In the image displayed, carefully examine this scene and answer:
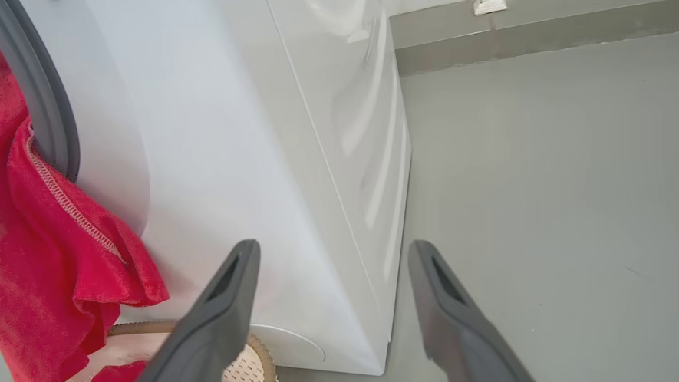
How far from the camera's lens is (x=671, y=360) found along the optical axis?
365mm

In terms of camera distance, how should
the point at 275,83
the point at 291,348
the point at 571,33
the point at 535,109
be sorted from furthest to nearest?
the point at 571,33
the point at 535,109
the point at 291,348
the point at 275,83

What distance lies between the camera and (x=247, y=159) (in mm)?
219

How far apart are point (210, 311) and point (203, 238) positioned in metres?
0.221

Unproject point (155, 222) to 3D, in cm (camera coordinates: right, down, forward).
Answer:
(-14.1, 2.5, 28.2)

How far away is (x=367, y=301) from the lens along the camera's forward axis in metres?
0.362

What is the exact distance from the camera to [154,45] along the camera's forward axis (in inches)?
7.04

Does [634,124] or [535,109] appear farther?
[535,109]

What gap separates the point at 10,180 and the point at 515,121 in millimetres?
718

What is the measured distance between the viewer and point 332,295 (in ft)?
1.000

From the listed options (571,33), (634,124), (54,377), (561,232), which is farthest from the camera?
(571,33)

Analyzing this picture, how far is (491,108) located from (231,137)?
65.4cm

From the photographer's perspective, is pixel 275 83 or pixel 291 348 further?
pixel 291 348

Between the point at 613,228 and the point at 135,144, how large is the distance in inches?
21.43

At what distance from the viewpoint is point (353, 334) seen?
34.4 cm

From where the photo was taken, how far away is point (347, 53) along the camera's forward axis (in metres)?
0.345

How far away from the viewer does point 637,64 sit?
0.718 metres

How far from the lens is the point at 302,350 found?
15.31 inches

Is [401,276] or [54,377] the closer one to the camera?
[54,377]

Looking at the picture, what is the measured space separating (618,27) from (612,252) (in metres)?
0.582

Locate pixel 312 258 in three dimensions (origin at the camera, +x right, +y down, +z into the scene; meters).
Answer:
(-0.020, 0.050, 0.274)

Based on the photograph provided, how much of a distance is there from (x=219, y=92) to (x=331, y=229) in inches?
5.26

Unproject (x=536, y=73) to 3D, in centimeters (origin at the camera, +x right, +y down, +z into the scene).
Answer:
(40.5, -24.2, 79.0)
